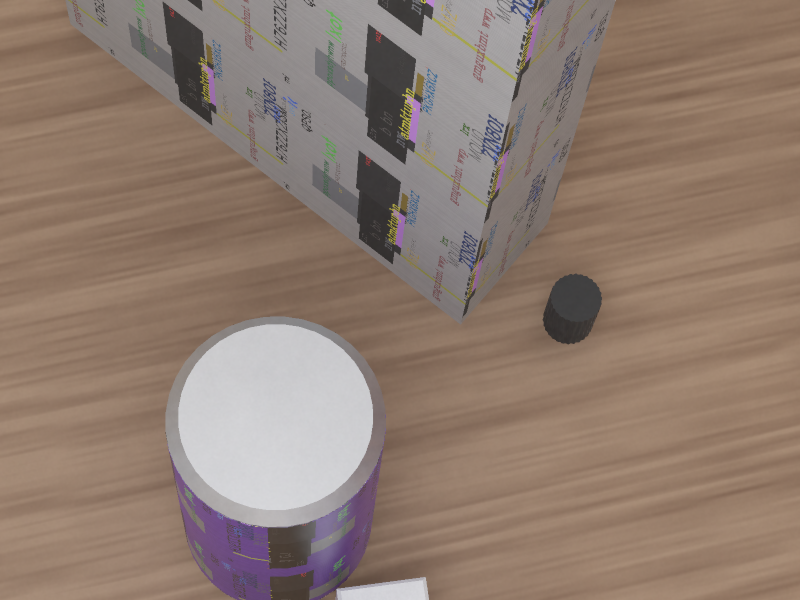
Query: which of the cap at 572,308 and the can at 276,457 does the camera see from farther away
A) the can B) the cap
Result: B)
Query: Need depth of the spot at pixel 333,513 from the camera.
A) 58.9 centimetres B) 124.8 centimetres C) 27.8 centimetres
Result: A)
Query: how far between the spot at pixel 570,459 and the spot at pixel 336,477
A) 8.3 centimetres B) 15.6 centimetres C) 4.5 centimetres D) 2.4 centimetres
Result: B)
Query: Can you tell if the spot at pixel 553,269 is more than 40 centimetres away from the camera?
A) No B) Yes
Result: B)
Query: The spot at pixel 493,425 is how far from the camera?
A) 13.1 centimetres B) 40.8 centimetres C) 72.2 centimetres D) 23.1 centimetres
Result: C)
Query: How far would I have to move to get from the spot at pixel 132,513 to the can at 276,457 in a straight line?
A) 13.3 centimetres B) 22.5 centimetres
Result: A)
